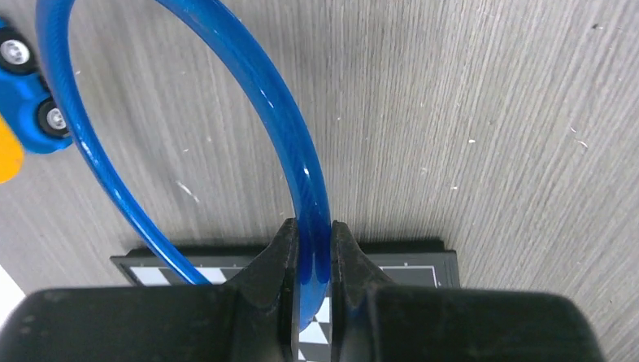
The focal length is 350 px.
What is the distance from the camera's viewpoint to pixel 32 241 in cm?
40.4

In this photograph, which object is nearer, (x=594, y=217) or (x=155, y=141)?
(x=594, y=217)

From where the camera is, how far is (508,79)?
17.7 cm

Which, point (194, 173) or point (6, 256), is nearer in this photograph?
point (194, 173)

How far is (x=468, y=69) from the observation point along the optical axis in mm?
180

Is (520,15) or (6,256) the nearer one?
(520,15)

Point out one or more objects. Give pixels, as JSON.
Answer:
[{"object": "blue ring", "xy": [284, 123]}]

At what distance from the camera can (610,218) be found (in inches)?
8.25

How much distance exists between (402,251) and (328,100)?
0.115 m

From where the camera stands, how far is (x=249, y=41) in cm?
10.8

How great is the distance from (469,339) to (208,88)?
22.3 centimetres

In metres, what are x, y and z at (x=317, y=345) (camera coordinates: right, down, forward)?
(-0.002, 0.160, 0.341)

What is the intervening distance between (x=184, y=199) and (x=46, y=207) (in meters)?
0.176

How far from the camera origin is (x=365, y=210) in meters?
0.252

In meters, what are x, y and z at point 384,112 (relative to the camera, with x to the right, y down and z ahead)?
(0.038, -0.040, 0.205)

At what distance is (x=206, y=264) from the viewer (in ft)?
1.008

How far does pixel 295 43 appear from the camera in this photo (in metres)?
0.193

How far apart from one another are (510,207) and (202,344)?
0.231 metres
